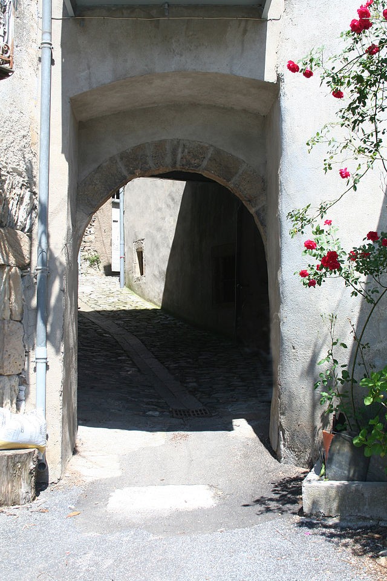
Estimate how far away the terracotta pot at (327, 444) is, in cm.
386.9
